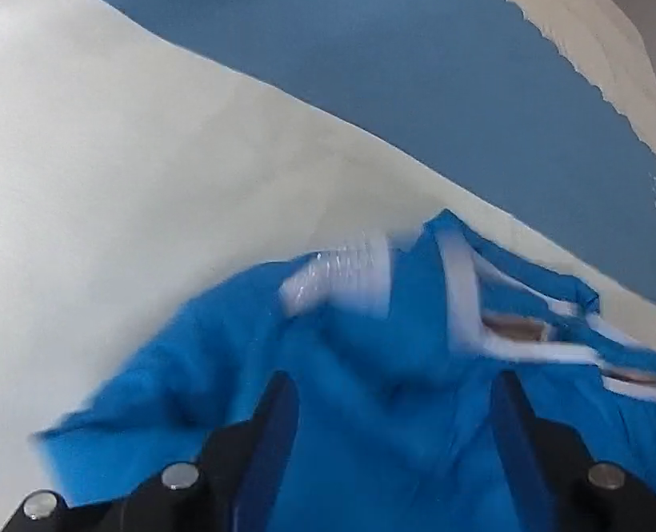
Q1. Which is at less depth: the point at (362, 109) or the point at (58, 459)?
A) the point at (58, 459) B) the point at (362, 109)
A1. A

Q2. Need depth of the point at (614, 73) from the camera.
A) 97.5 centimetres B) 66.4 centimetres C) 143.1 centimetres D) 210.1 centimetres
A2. B

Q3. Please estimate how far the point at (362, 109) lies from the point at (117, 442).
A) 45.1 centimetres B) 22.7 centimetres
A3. B

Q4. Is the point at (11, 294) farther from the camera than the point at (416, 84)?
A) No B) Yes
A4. A

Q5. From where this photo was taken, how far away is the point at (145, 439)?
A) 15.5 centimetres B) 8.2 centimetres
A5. A

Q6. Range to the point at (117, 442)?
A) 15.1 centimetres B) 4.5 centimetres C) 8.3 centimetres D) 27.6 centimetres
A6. A

